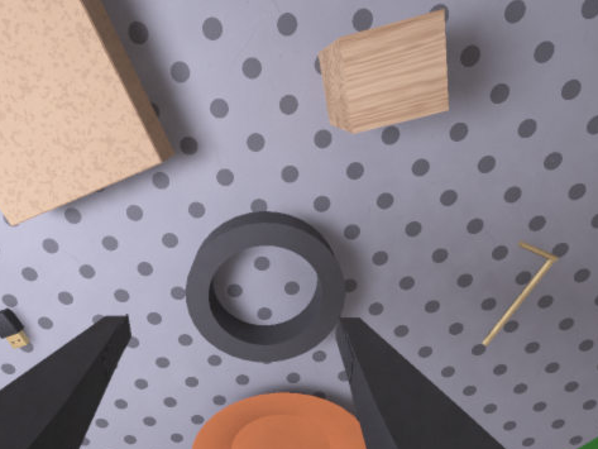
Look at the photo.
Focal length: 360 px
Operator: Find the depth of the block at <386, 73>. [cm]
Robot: 16.6 centimeters
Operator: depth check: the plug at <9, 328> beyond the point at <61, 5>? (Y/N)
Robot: Y
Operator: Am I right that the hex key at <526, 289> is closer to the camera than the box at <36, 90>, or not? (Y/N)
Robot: N
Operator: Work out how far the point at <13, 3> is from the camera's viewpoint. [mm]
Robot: 162 millimeters
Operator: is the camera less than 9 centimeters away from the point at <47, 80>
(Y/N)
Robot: N
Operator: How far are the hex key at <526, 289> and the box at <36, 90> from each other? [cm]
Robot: 33.7 centimeters
